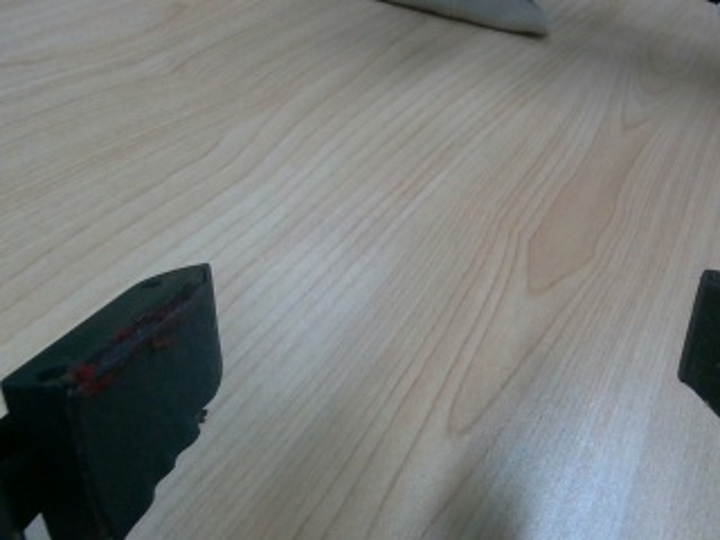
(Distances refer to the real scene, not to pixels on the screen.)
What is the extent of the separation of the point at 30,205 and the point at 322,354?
0.107m

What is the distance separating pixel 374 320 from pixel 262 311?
0.109ft

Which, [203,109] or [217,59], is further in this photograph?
[217,59]

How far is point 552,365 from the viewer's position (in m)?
0.143

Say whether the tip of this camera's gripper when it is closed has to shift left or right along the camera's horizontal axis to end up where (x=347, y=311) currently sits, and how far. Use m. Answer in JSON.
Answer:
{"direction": "left", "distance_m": 0.024}

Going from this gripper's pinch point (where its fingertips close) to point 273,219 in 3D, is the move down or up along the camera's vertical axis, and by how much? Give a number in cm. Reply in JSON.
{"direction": "up", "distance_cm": 2.5}

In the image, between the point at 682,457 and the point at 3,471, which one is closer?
the point at 3,471

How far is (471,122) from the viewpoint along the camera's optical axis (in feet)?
0.722

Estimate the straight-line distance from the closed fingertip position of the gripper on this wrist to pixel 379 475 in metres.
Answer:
0.046

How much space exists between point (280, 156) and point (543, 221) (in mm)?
105

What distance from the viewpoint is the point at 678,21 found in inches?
12.65

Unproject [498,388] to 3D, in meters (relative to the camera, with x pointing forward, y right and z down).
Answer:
(0.137, 0.040, 0.034)

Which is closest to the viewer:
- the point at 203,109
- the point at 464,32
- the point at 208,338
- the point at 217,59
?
the point at 208,338

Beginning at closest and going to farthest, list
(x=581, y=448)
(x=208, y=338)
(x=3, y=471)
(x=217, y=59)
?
(x=3, y=471) < (x=208, y=338) < (x=581, y=448) < (x=217, y=59)

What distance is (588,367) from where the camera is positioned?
144 millimetres

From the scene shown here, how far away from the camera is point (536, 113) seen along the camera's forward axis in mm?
230

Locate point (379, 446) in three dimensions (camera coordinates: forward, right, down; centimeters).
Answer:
(12.4, 0.5, 4.5)

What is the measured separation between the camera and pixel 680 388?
141 mm

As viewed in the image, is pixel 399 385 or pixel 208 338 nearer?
pixel 208 338

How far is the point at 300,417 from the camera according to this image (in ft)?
0.419

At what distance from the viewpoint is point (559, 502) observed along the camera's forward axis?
11.8 cm

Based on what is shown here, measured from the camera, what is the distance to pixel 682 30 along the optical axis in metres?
0.314

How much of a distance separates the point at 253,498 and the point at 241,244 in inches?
3.10

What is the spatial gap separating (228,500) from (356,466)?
0.030 m

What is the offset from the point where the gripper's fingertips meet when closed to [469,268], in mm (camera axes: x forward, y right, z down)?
(53, 17, -8)

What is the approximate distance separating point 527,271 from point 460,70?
13.2cm

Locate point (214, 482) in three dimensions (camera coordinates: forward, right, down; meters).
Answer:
(0.116, -0.033, 0.049)
